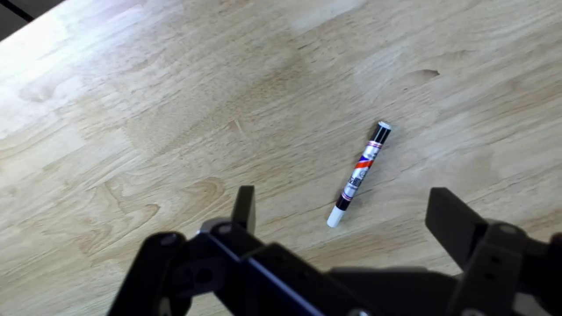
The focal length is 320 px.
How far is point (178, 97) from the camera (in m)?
0.371
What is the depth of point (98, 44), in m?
0.354
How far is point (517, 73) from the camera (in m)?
0.340
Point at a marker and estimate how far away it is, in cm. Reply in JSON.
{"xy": [361, 173], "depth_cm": 37.6}
